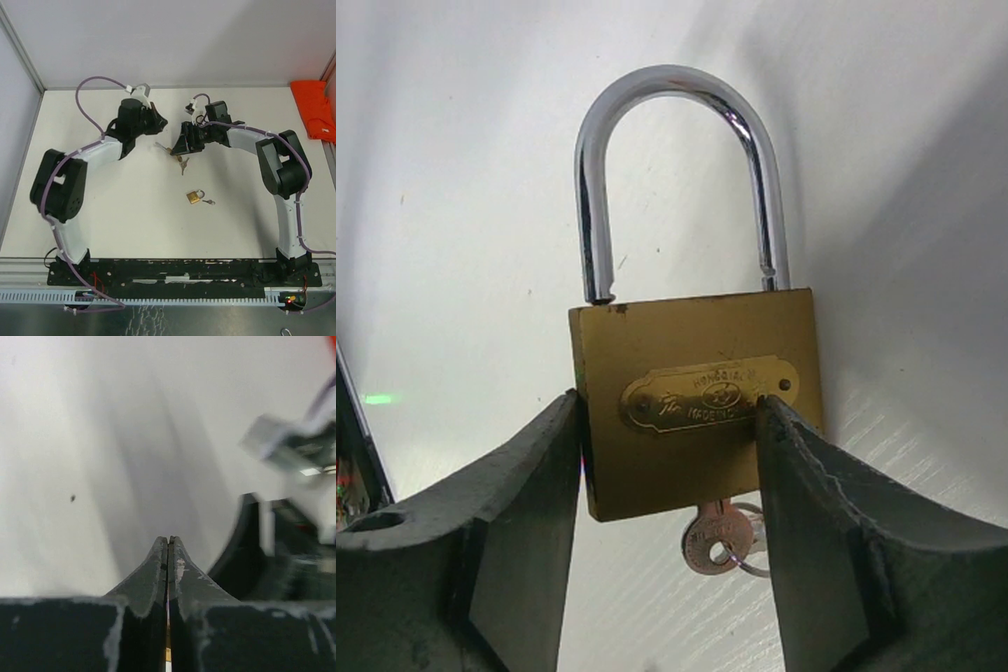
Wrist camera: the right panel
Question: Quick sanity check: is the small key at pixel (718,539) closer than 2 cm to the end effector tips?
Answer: no

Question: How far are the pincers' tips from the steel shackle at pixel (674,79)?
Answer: 88 mm

